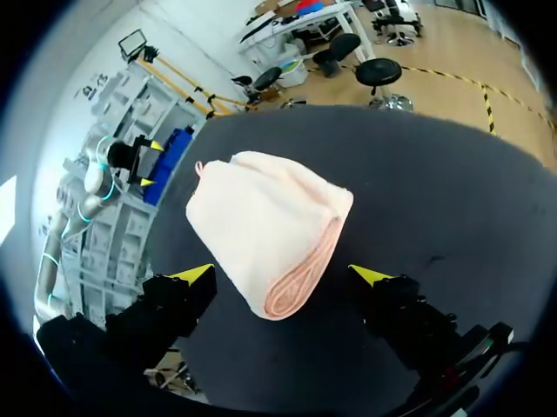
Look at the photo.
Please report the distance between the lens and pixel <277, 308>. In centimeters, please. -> 18.6 centimetres
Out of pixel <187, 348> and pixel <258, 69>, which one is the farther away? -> pixel <258, 69>
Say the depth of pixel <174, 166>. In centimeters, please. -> 181.9 centimetres
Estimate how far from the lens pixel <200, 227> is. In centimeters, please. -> 35.4 centimetres
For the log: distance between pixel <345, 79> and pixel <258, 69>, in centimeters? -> 160.2 centimetres
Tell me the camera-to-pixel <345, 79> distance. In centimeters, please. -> 136.5 centimetres
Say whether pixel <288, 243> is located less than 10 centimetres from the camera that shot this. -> no
